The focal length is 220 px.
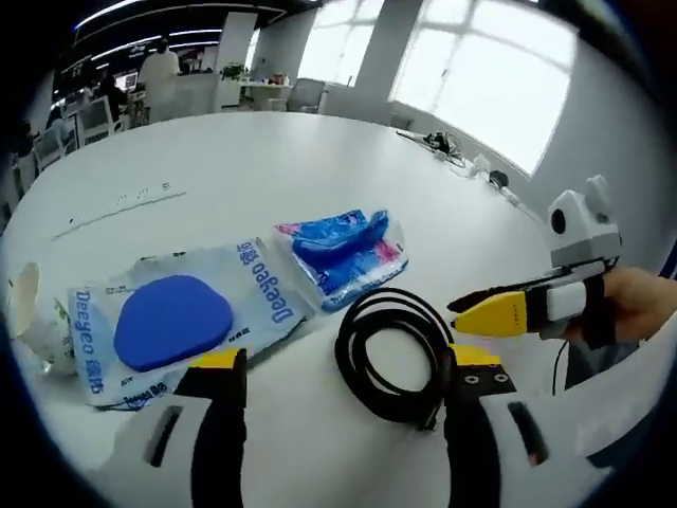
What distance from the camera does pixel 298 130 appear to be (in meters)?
0.581

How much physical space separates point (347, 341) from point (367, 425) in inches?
2.72

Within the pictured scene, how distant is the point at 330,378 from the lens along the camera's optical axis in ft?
0.481

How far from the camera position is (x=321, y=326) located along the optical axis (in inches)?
6.98

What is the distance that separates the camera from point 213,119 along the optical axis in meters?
0.550

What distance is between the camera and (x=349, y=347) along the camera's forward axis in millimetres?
163

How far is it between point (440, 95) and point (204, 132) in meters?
2.228

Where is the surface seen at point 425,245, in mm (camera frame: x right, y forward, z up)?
(118, 313, 9)

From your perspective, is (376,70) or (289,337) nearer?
(289,337)

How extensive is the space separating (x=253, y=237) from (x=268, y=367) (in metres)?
0.140

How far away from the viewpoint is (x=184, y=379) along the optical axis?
0.211ft

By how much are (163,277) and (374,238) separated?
0.738 ft

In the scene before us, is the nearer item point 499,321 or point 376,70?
point 499,321

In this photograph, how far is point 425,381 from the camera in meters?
0.160

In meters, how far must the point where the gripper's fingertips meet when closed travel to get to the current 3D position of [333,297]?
0.070

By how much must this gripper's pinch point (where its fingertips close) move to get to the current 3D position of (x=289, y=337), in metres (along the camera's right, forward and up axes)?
(-0.041, 0.036, -0.016)

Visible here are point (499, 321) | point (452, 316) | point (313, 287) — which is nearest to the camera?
point (499, 321)

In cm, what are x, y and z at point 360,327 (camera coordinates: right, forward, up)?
(1.2, 17.6, -6.3)

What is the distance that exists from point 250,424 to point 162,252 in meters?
0.183

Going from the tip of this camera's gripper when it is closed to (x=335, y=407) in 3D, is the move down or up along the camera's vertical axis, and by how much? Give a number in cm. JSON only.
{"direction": "down", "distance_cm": 6.0}

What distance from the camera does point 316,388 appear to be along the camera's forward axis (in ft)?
0.451

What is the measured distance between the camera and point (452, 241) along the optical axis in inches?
13.56

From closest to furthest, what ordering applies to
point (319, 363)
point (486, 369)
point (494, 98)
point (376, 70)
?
point (486, 369), point (319, 363), point (494, 98), point (376, 70)

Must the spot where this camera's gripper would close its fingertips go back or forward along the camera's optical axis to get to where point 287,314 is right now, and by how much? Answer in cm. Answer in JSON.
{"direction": "forward", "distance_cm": 3.5}

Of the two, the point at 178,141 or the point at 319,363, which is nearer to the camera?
the point at 319,363

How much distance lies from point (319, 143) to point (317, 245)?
42.9 cm

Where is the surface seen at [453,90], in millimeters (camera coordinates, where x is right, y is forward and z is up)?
(1059, 1578, 1580)
